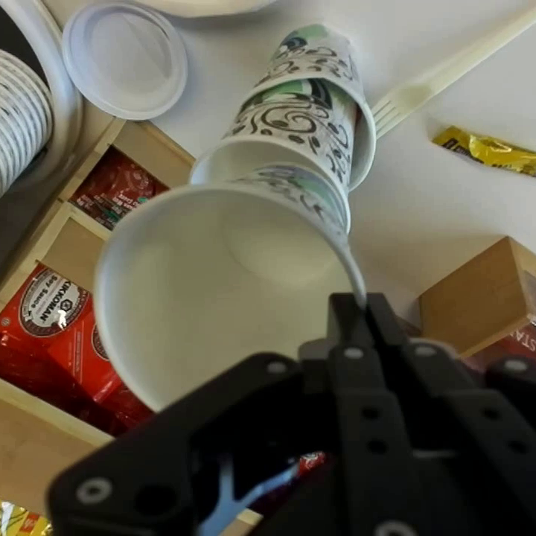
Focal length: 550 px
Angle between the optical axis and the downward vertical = 46°
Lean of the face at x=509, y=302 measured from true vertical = 3°
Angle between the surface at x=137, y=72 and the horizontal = 8°
